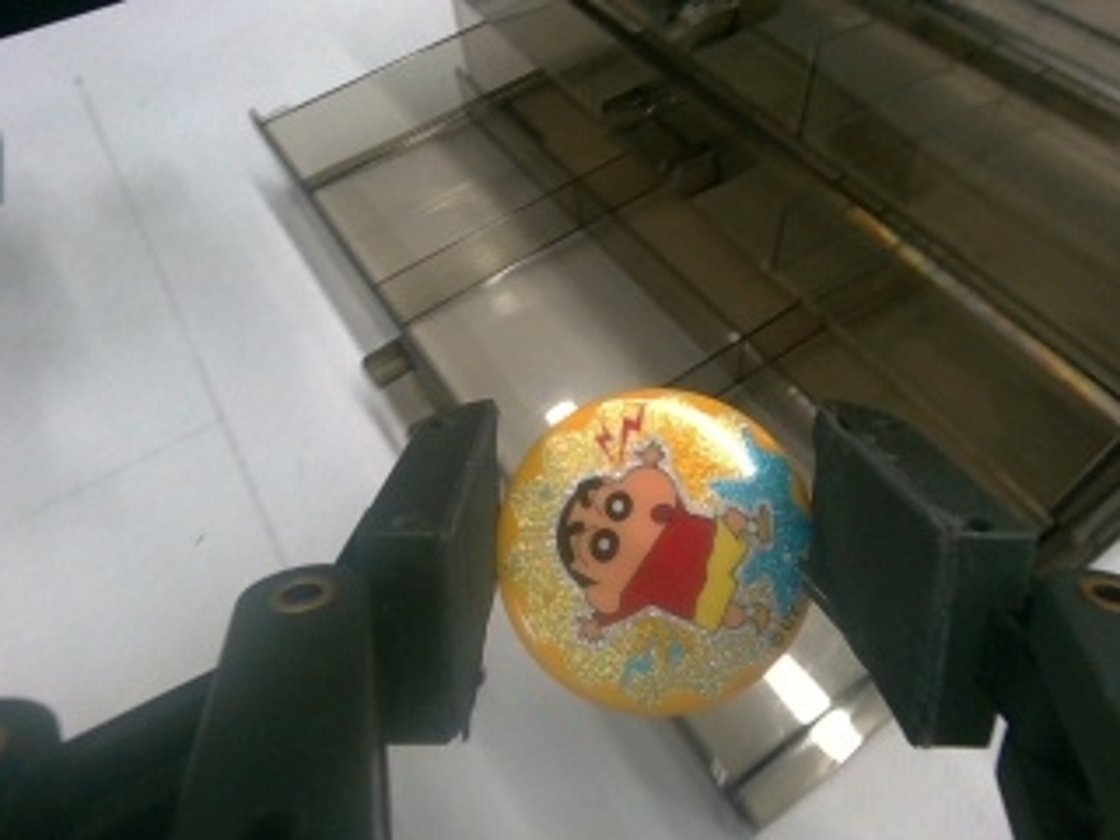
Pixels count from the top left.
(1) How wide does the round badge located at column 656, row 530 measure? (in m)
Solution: 0.035 meters
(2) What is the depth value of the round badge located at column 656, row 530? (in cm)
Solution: 8.4 centimeters
